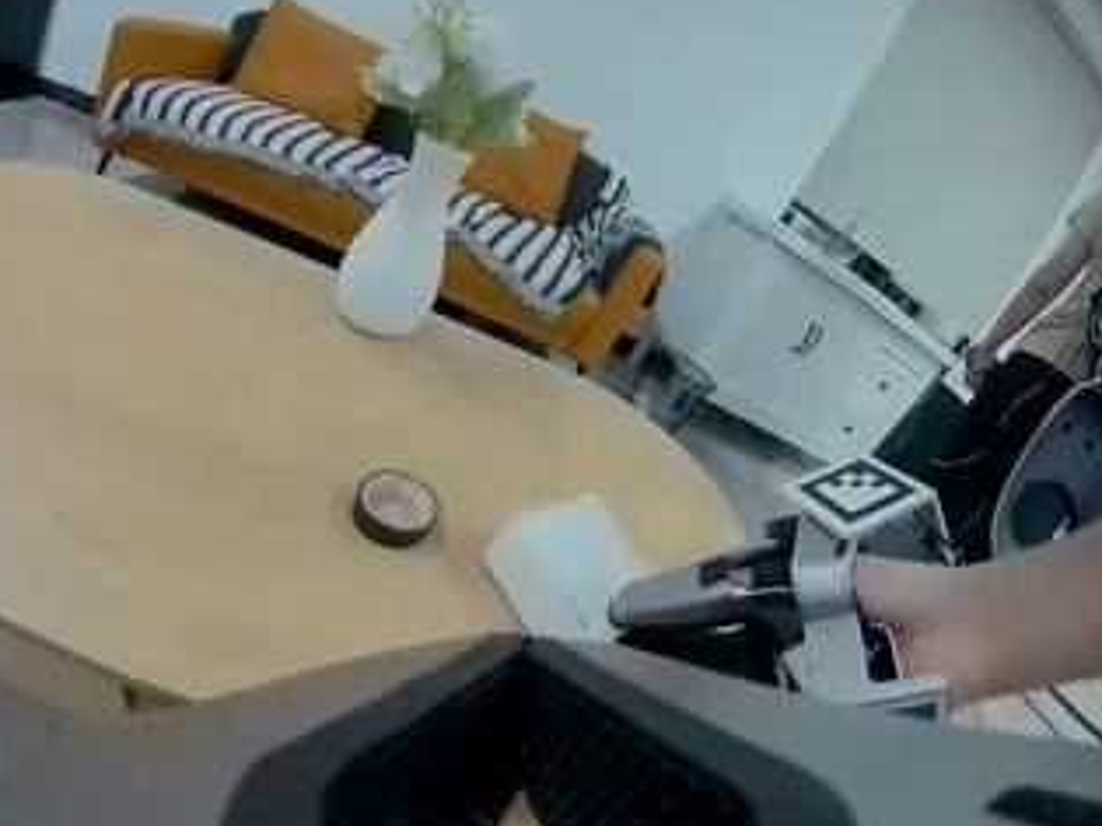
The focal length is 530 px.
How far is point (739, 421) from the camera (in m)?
2.239
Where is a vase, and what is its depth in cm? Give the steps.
Position in the image: (393, 264)
Opposite edges: (371, 334), (435, 142)
Size in pixels = sqrt((435 - 371)^2 + (334 - 142)^2) = 202 px
Actual size: about 19.4 cm
Depth = focal length * actual size / size in pixels = 530 * 19.4 / 202 = 50.9 cm
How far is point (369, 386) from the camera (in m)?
0.458
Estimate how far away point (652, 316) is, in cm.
209.4
